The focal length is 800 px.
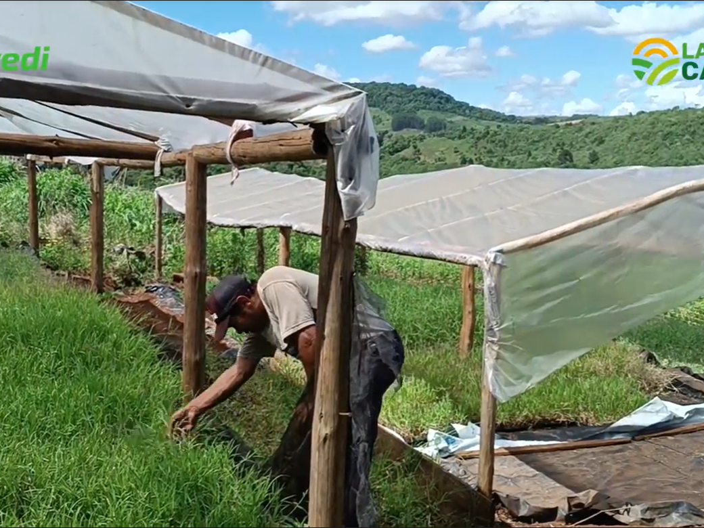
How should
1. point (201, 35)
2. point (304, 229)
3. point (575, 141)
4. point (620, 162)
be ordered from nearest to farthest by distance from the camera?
1. point (201, 35)
2. point (304, 229)
3. point (620, 162)
4. point (575, 141)

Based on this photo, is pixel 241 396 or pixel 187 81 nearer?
pixel 187 81

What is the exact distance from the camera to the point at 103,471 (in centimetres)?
317

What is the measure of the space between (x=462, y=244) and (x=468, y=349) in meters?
2.45

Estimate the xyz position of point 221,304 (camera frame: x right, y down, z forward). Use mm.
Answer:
(-538, 169, 3297)

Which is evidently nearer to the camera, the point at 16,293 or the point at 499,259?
the point at 499,259

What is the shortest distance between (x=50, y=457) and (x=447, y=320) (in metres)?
5.76

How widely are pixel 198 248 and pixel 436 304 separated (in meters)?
5.07

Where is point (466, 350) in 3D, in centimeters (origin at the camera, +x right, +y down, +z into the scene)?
(104, 79, 732)

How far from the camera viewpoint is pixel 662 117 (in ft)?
68.9

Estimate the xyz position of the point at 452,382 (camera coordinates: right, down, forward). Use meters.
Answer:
(0.80, 0.93, 6.36)

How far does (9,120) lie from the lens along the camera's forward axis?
5.62 metres

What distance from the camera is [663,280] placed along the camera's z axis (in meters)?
5.19

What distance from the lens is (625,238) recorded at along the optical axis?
4959 millimetres

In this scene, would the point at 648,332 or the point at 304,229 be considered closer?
the point at 304,229

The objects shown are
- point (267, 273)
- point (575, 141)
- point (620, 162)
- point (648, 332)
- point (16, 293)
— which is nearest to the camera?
point (267, 273)

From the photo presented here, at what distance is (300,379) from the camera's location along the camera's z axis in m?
5.41

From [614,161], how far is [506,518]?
52.1 ft

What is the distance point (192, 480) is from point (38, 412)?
3.52ft

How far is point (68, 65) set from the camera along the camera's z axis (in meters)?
2.38

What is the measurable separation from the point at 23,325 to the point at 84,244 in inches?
317

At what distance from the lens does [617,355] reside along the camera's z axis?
7.37 meters

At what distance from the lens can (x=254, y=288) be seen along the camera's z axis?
340cm
